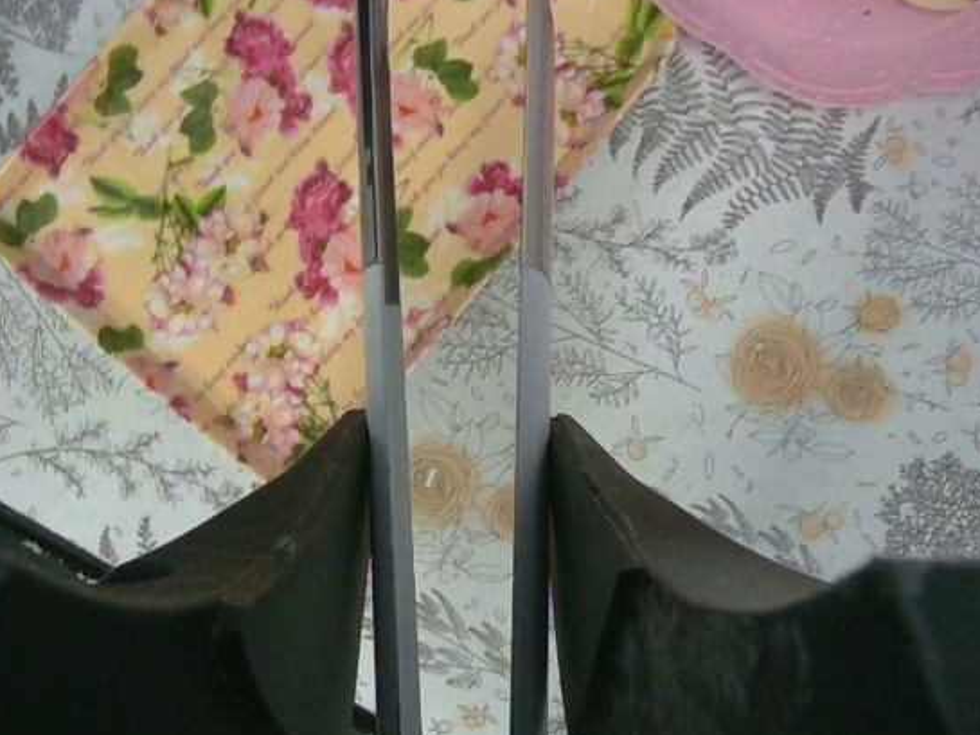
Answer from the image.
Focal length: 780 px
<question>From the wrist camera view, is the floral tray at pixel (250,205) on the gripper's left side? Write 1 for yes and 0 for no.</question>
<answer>1</answer>
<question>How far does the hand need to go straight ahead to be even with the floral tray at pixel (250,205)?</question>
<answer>0.206m</answer>
